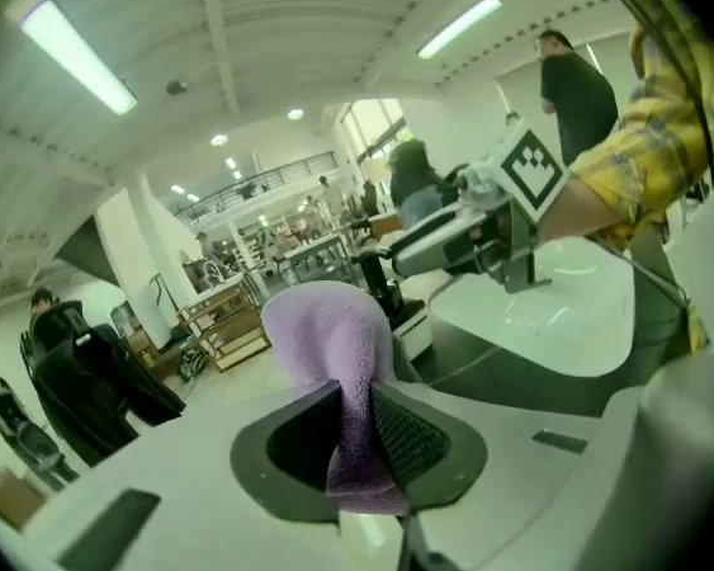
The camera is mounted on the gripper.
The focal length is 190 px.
Operator: Would the point at x=207, y=283 be more than 1 m from the camera in this shot? True or false?
Robot: True
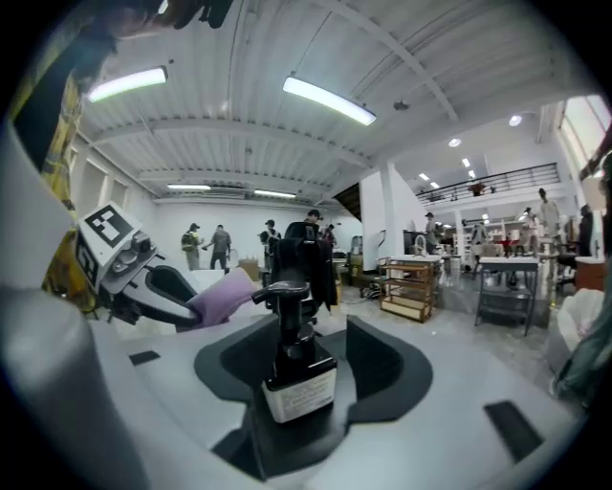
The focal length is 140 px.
Operator: Would the point at x=250, y=215 be more than 9 m from the camera in this shot? True or false?
Robot: False
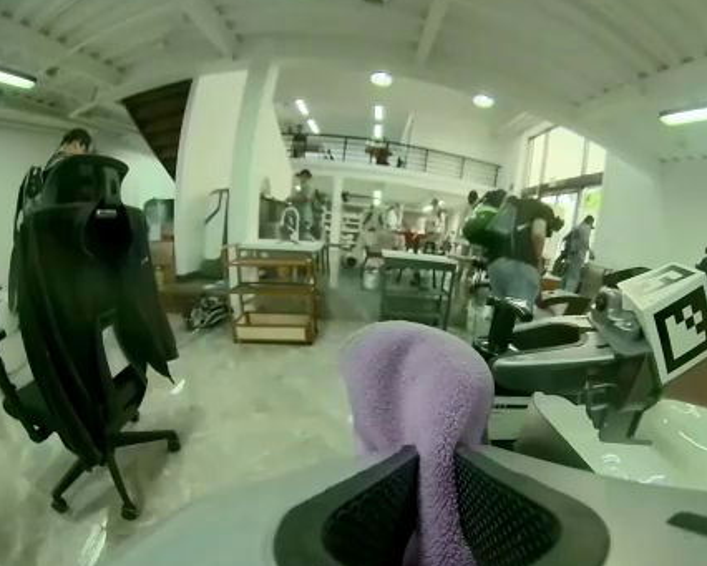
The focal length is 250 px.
Operator: Would the point at x=545, y=382 be more than 0.1 m from the camera in this shot? True or false?
Robot: True
